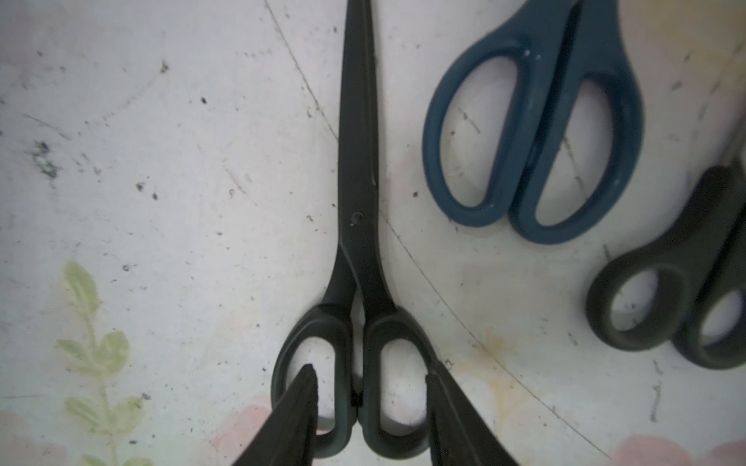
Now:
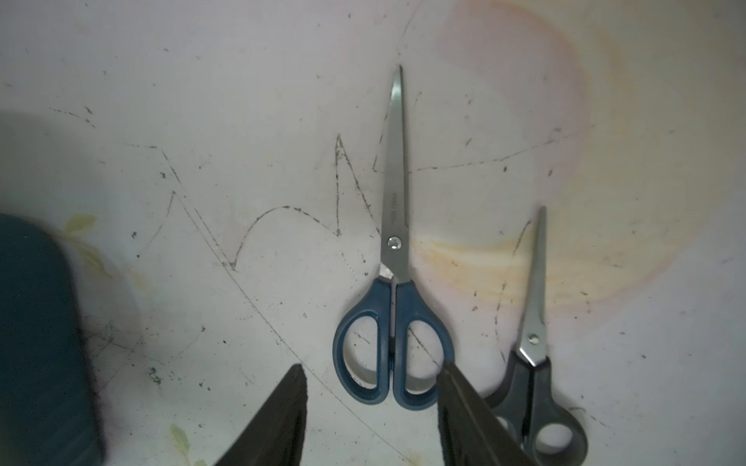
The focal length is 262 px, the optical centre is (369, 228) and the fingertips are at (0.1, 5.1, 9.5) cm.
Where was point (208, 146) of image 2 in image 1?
out of view
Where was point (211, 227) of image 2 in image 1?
out of view
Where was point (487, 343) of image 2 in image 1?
[674, 153]
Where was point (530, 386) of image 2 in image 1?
[739, 219]
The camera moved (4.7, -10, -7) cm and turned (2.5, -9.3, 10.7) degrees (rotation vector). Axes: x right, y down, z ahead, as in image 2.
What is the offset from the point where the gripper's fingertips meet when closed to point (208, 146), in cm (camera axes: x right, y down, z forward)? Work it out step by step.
Match in image 1: out of view, so can't triangulate
Estimated depth ≈ 15.1 cm
Right of the camera ≈ -9.3 cm
Down from the camera ≈ -4.4 cm
From the fingertips = (right, down, depth) - fingertips = (-9.3, -4.4, 15.1) - (0.1, 5.1, 9.5) = (-9.4, -9.5, 5.6) cm
Between the fingers? no
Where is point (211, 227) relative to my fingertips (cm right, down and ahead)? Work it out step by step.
Match in image 1: out of view, so can't triangulate
Estimated depth ≈ 16.1 cm
Right of the camera = (x - centre x) · depth / focal length = (211 - 369) · 16.1 / 262 = -9.7 cm
Down from the camera = (y - centre y) · depth / focal length = (227 - 228) · 16.1 / 262 = -0.1 cm
From the fingertips = (right, down, depth) - fingertips = (-9.7, -0.1, 16.1) - (0.1, 5.1, 9.5) = (-9.8, -5.2, 6.6) cm
Between the fingers? no
